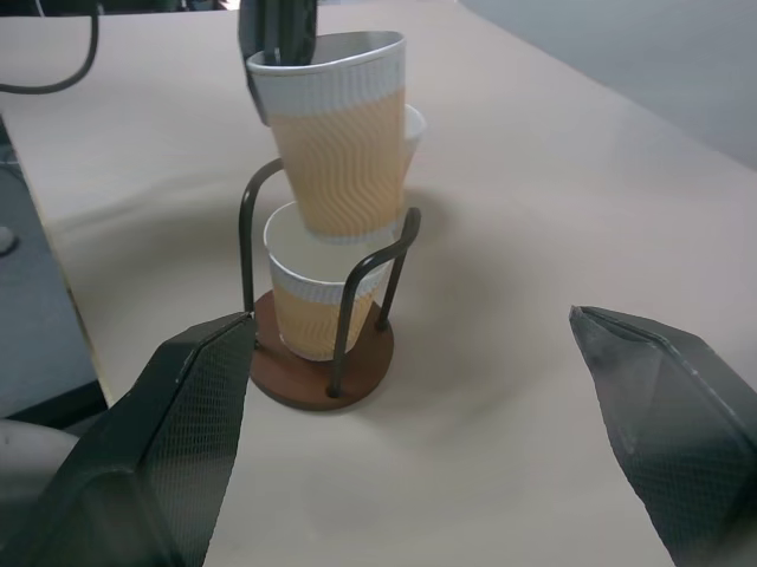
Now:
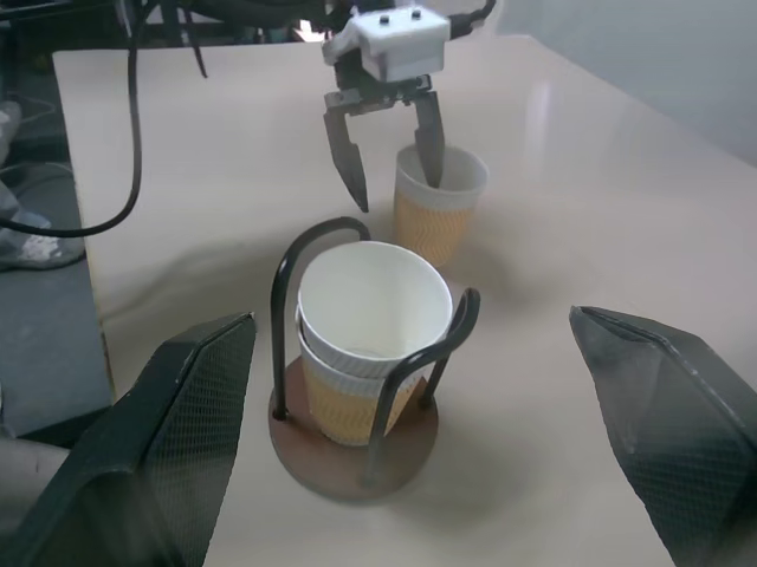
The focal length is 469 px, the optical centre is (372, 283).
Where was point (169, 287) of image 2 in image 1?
[130, 242]
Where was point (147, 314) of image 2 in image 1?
[111, 267]
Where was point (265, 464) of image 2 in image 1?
hidden
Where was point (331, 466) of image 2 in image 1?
[302, 381]
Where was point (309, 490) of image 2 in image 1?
[283, 404]
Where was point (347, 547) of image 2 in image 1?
[322, 446]
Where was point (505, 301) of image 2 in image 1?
[448, 239]
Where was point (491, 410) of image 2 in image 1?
[440, 328]
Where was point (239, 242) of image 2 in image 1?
[194, 198]
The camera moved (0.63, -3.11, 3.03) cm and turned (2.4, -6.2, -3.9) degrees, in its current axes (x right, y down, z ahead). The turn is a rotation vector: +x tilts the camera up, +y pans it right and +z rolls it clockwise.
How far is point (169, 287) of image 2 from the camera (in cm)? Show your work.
Same point in image 1: (130, 242)
Lens distortion: small
Without the rotation = (130, 242) rotated by (-2.4, 6.2, 3.9) degrees = (194, 249)
Disparity in y = 249 - 287 = -38 px
Pixels from centre = 249 - 283 = -34 px
Depth = (focal length × move down - pixels from centre × move ahead) / disparity = (469 × (-3.11) - (-34) × 3.03) / (-38) = (-1458.59 - (-103.02)) / (-38) = -1355.57 / (-38) = 35.7 cm
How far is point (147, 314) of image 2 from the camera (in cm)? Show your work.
Same point in image 1: (111, 267)
Lens distortion: small
Without the rotation = (111, 267) rotated by (-2.4, 6.2, 3.9) degrees = (175, 272)
Disparity in y = 272 - 314 = -42 px
Pixels from centre = 272 - 283 = -11 px
Depth = (focal length × move down - pixels from centre × move ahead) / disparity = (469 × (-3.11) - (-11) × 3.03) / (-42) = (-1458.59 - (-33.33)) / (-42) = -1425.26 / (-42) = 33.9 cm
